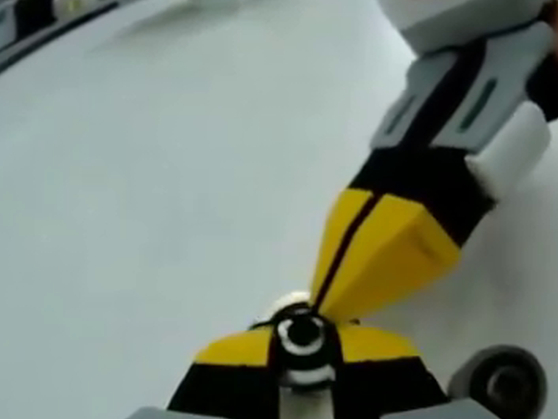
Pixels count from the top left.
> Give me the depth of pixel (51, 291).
~6.7 inches
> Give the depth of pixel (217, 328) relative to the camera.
~6.0 inches
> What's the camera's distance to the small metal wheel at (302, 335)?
~5.0 inches
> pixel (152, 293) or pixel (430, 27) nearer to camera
pixel (430, 27)
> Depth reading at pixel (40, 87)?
~17.7 inches
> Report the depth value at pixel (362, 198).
~4.9 inches
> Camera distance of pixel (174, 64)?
~15.6 inches
